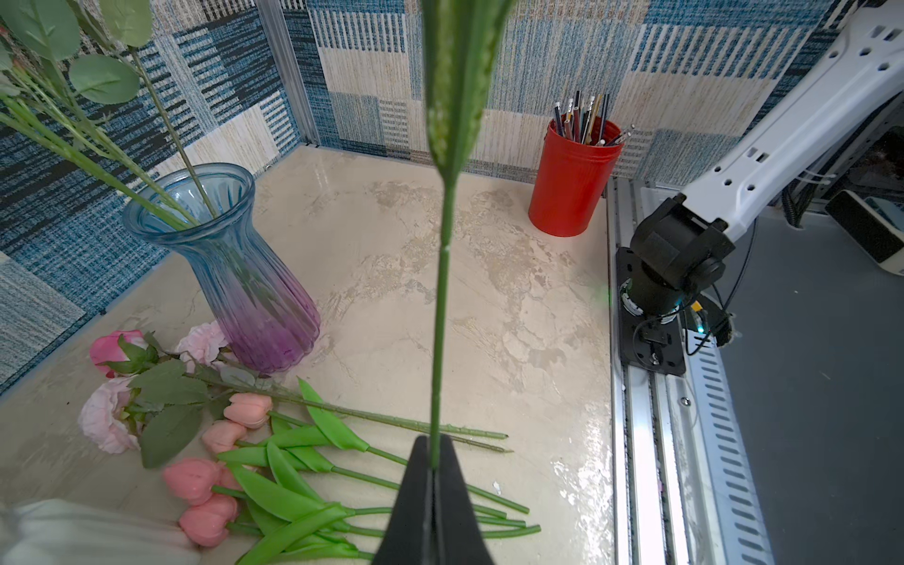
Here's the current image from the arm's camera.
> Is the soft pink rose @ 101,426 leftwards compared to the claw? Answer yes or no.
Yes.
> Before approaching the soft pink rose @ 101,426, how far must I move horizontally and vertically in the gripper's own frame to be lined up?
13.0 in left, 7.1 in down.
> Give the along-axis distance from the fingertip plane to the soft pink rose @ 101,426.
6.0 in.
